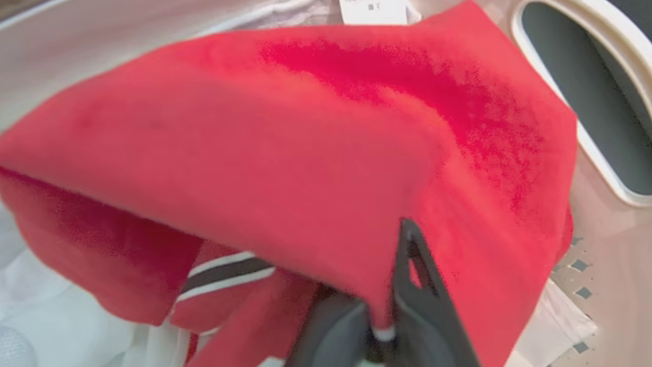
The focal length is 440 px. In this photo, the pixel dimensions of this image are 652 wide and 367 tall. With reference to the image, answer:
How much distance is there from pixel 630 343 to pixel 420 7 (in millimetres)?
169

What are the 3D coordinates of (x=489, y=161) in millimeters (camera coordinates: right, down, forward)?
(52, -7, 134)

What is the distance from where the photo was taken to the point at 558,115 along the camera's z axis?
0.436ft

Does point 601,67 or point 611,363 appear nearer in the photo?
point 611,363

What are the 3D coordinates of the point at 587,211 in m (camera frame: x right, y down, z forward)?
(0.118, 0.012, 0.185)

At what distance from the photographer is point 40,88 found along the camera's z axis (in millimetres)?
129

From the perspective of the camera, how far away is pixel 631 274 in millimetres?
176

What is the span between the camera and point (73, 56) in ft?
0.424

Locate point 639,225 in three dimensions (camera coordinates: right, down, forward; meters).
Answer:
(0.132, 0.017, 0.170)

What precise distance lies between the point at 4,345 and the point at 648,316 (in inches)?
9.70

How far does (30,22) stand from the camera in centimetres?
11.2

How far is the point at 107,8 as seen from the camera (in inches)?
4.93

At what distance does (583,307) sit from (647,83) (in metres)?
0.109

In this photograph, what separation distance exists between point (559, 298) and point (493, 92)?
127 mm

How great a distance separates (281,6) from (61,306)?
136mm

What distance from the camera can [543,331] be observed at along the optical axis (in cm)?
20.2

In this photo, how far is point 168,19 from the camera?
0.143 meters

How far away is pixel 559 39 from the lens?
0.358 meters

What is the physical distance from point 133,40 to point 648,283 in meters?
0.215
